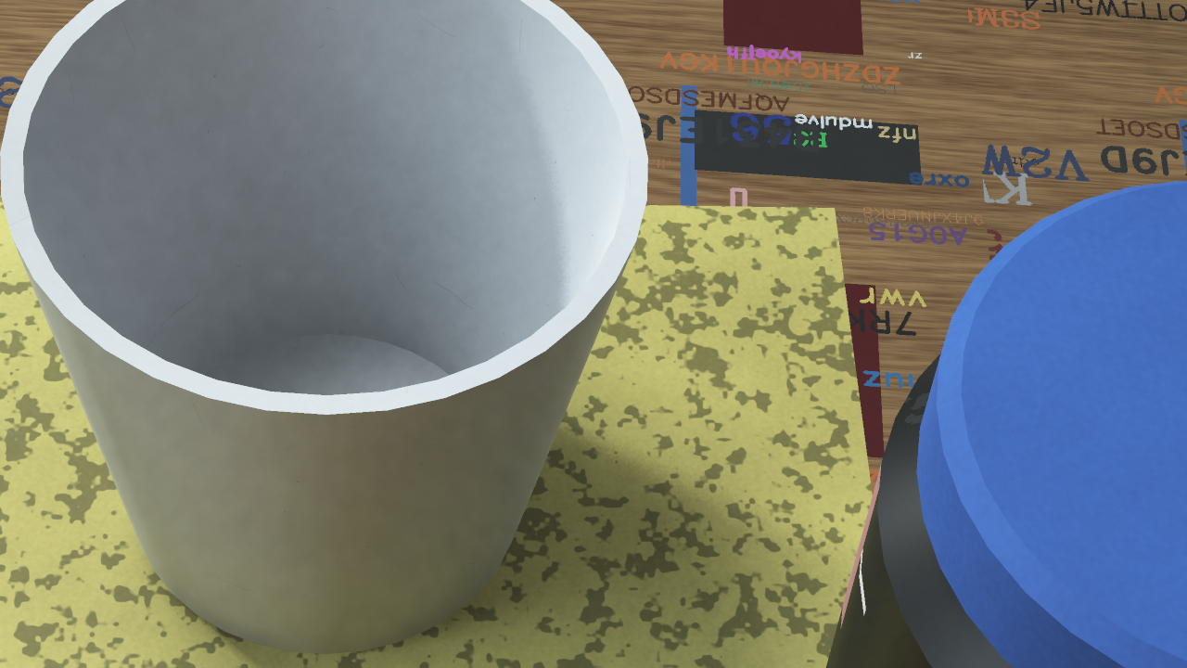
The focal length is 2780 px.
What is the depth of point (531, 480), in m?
0.40
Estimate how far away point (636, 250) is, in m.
0.47
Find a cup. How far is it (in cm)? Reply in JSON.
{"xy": [324, 276], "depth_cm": 44.0}
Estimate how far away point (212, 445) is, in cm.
35.9
